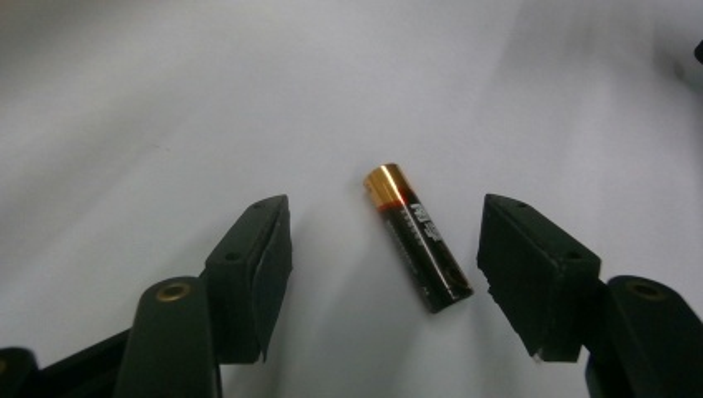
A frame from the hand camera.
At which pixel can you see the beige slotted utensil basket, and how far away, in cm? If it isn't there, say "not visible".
not visible
Find the battery and give the pixel. If it isn't there, say "not visible".
x=415, y=237
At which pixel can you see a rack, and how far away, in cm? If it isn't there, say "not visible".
not visible
